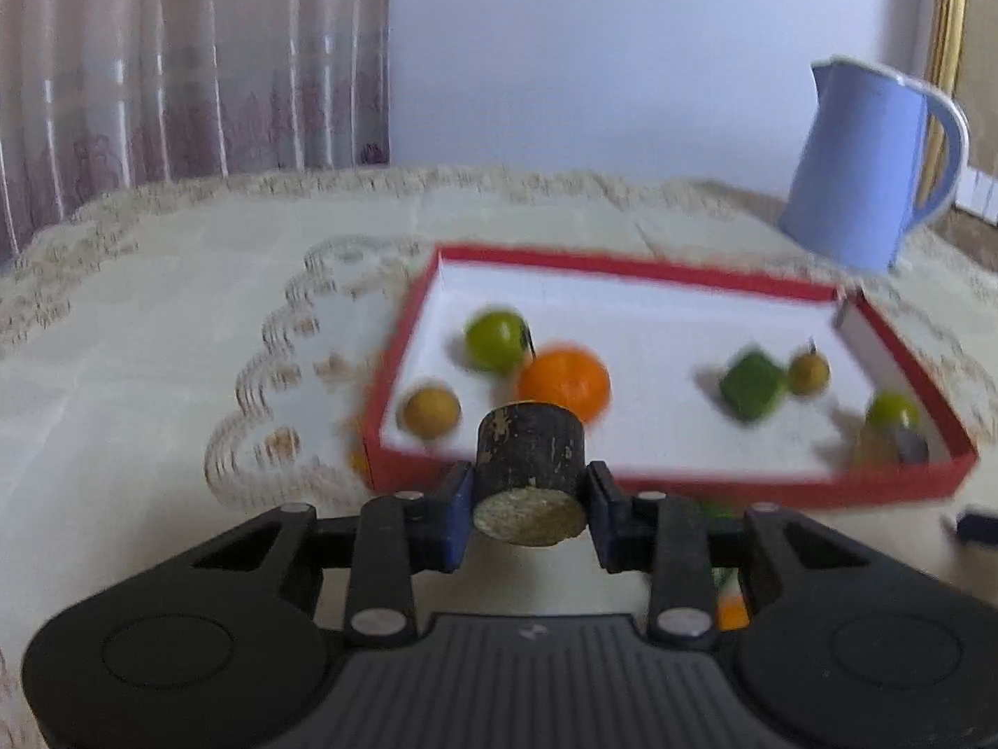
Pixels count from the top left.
- Would swinging the camera left bring the tray near <665, 327> closer to the middle of the image?
[A] no [B] yes
- A
- Moving the cream embroidered cloth near <125, 453> which way, left or right, would make it more off-centre in the picture?
[A] right [B] left
- B
